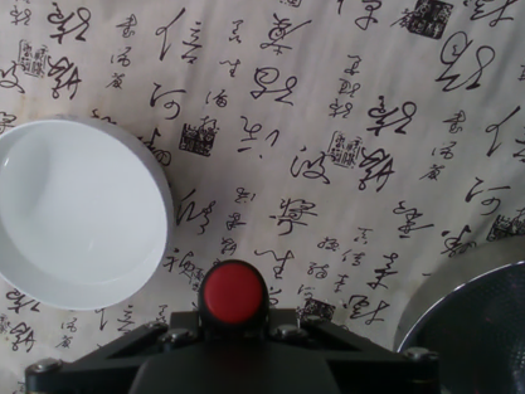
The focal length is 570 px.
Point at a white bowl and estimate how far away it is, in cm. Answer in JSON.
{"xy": [69, 198], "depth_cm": 56.1}
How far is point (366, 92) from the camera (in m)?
0.508
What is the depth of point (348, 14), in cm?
49.0
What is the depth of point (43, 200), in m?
0.560
